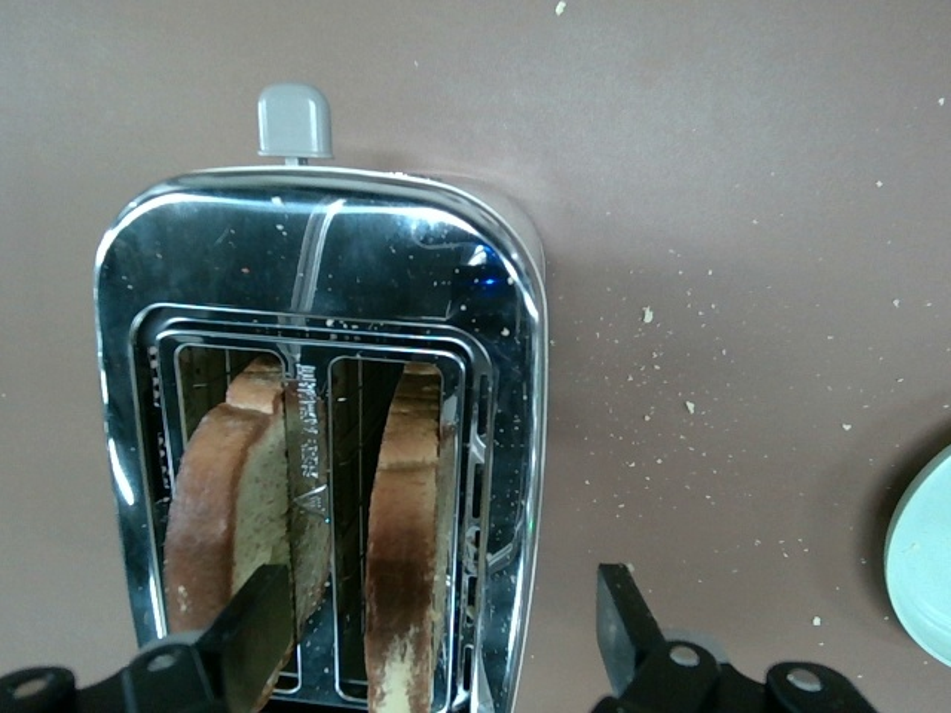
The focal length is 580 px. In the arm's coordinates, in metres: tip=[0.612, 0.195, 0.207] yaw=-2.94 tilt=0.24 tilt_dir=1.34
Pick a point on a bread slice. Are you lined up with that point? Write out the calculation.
Bread slice: pixel (407, 548)
Spot straight below the gripper: (444, 580)
Gap right in the image: about -0.008 m
Gap up in the image: about 0.015 m
Image right, in the arm's axes = (cos(yaw), sin(yaw)) = (cos(-2.94), sin(-2.94)) = (-0.980, -0.200)
Image up, in the arm's axes = (-sin(yaw), cos(yaw)) = (0.200, -0.980)
Move = gap right * image right + gap up * image up = -0.008 * (-0.980, -0.200) + 0.015 * (0.200, -0.980) = (0.011, -0.013) m
Target = tip + move = (0.612, 0.195) + (0.011, -0.013) = (0.623, 0.182) m
Length of the move = sqrt(0.011^2 + (-0.013)^2) = 0.017 m
Lined up (within 0.02 m)? 0.017 < 0.02, so yes
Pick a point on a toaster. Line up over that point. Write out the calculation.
Toaster: pixel (345, 274)
Spot straight below the gripper: (444, 580)
Gap right in the image: about -0.032 m
Gap up in the image: about 0.083 m
Image right, in the arm's axes = (cos(yaw), sin(yaw)) = (cos(-2.94), sin(-2.94)) = (-0.980, -0.200)
Image up, in the arm's axes = (-sin(yaw), cos(yaw)) = (0.200, -0.980)
Move = gap right * image right + gap up * image up = -0.032 * (-0.980, -0.200) + 0.083 * (0.200, -0.980) = (0.048, -0.075) m
Target = tip + move = (0.612, 0.195) + (0.048, -0.075) = (0.660, 0.120) m
Length of the move = sqrt(0.048^2 + (-0.075)^2) = 0.089 m
Lined up already (within 0.02 m)? 0.089 >= 0.02, so no
